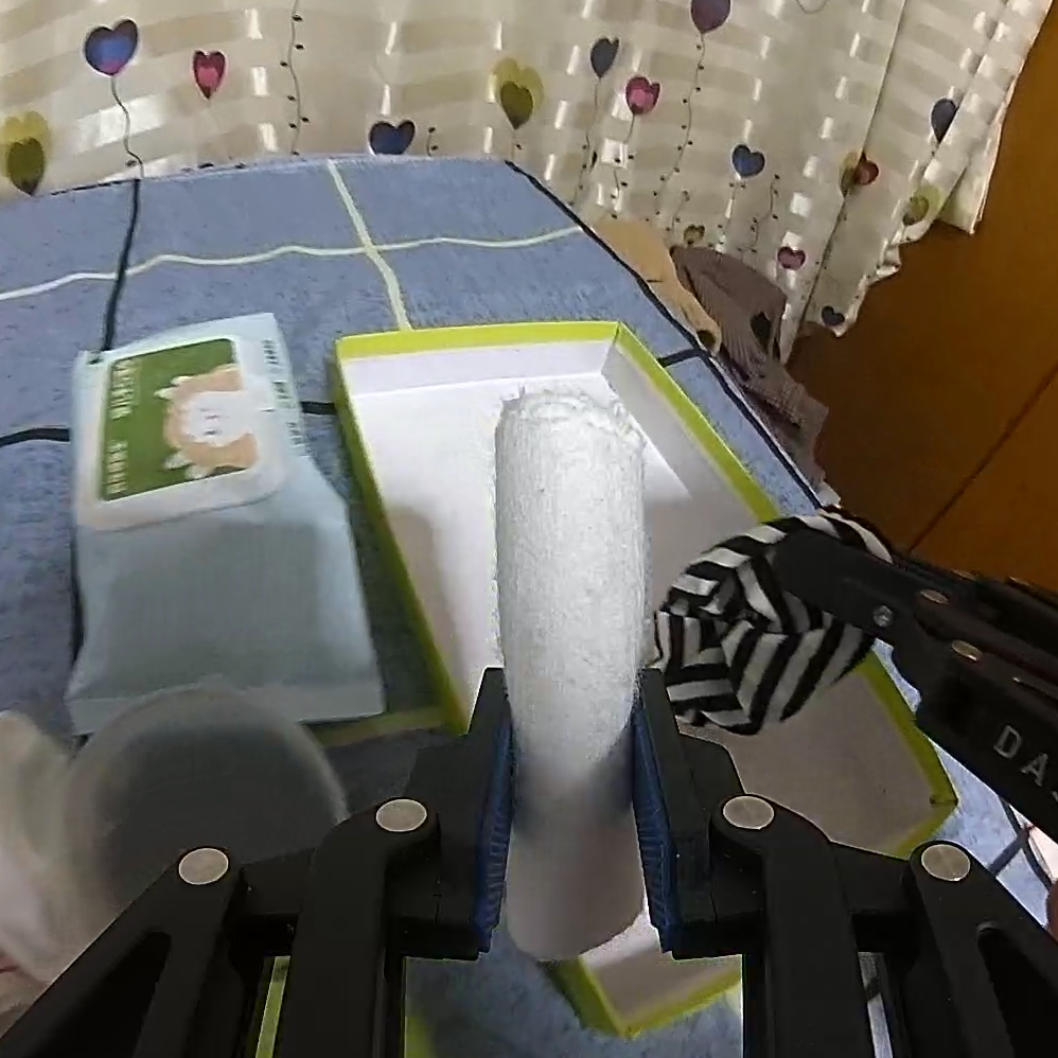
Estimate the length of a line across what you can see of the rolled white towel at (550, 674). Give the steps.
Physical size ~ 2.3 cm
Edge pixels: (504, 676), (638, 673)
Apparent size = sqrt((638 - 504)**2 + (676 - 673)**2) = 134 px
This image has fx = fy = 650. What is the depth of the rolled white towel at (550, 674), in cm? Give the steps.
Distance from the camera = focal length * physical size / apparent size = 650 * 2.3 / 134 = 11.2 cm
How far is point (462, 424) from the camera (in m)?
0.298
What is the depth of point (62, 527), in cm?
20.4
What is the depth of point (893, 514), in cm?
99.8
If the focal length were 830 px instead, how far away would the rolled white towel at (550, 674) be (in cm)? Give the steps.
Distance from the camera = focal length * physical size / apparent size = 830 * 2.3 / 134 = 14.2 cm
